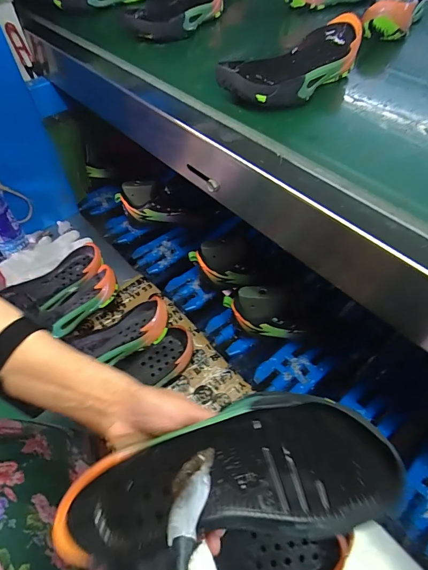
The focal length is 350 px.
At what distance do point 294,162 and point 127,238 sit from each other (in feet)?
1.97

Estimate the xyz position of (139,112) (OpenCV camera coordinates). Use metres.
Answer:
(-0.102, -0.238, 0.475)

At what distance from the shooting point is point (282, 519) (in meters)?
0.25

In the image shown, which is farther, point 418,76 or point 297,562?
point 418,76

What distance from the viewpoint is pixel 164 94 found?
0.46 meters

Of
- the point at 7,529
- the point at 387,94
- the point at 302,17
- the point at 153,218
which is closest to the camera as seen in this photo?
the point at 7,529

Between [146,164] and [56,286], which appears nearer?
[56,286]

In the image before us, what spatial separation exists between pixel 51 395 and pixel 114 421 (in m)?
0.06

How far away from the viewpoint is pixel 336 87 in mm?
477

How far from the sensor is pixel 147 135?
0.50 metres

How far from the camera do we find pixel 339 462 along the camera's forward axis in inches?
9.84

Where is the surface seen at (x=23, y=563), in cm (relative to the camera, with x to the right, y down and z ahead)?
(-16.6, 24.2, 30.0)

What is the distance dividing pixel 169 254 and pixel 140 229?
0.401ft

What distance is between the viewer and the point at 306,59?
47.5 centimetres

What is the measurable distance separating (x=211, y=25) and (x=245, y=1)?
18.8 centimetres

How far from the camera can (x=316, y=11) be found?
26.47 inches

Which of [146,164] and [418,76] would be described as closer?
[418,76]

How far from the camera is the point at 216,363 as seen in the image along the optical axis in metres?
0.63

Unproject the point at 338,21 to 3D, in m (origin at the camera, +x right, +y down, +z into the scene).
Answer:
(0.176, -0.372, 0.488)

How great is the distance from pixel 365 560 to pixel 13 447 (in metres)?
0.48

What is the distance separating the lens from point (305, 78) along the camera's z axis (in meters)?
0.42

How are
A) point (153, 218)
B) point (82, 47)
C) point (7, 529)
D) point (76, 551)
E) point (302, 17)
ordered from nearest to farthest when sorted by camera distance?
point (76, 551)
point (7, 529)
point (82, 47)
point (302, 17)
point (153, 218)

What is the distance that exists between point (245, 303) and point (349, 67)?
15.32 inches
